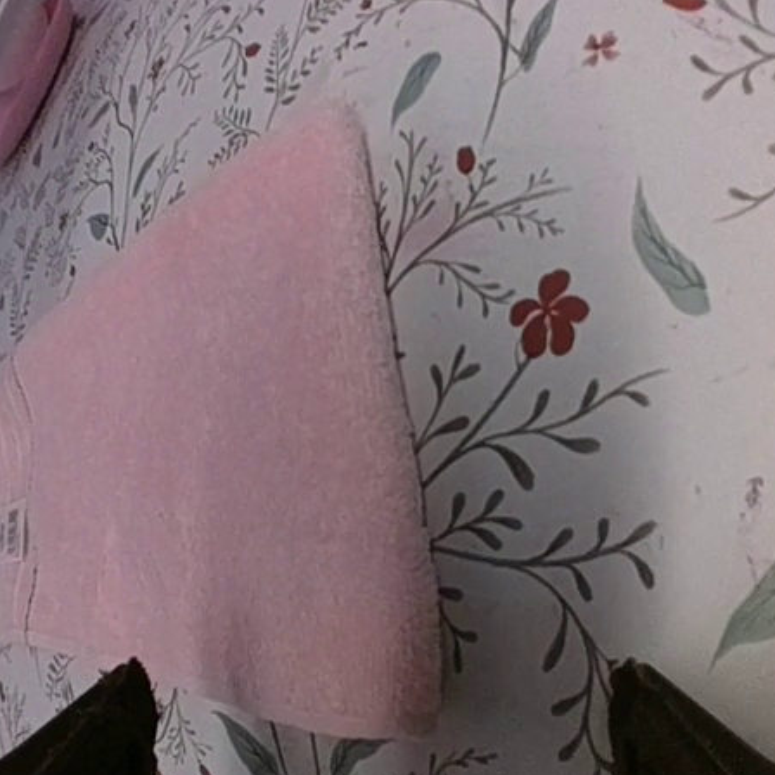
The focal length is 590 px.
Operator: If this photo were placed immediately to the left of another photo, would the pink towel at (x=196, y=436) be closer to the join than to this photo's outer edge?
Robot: No
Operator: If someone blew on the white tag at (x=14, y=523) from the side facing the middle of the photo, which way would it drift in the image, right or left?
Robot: Left
